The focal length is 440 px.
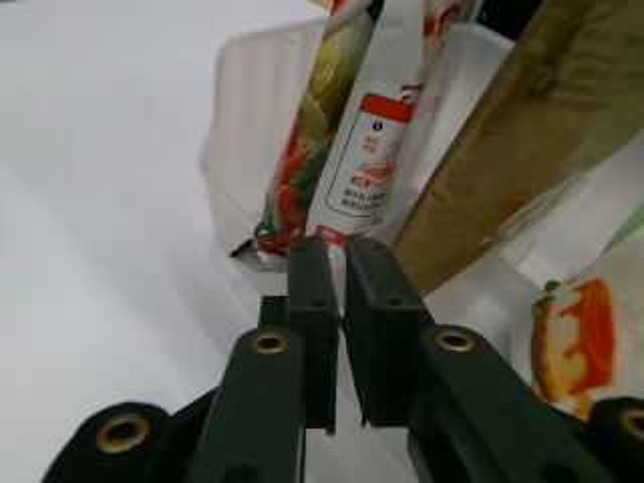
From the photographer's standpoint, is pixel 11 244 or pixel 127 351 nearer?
pixel 127 351

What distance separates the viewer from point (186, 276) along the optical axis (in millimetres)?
202

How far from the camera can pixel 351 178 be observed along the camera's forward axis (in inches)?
5.45

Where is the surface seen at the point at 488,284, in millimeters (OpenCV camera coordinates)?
(85, 22, 230)

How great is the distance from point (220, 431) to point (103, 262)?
174mm

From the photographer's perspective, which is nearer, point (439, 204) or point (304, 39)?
point (439, 204)

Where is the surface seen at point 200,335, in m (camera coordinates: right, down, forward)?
(-0.052, 0.040, 0.184)

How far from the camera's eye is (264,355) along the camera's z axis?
6.6 centimetres

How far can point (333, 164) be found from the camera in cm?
13.8

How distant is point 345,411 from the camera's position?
17.4cm

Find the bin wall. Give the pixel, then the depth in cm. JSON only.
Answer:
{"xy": [244, 129], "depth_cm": 19.5}

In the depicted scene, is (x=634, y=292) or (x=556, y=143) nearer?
(x=556, y=143)

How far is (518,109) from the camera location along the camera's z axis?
0.111 meters

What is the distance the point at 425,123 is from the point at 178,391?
137 mm

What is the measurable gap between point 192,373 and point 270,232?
0.068 meters

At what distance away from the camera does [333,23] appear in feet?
0.399

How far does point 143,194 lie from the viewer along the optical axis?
23.2cm

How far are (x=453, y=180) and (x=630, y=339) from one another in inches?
2.78
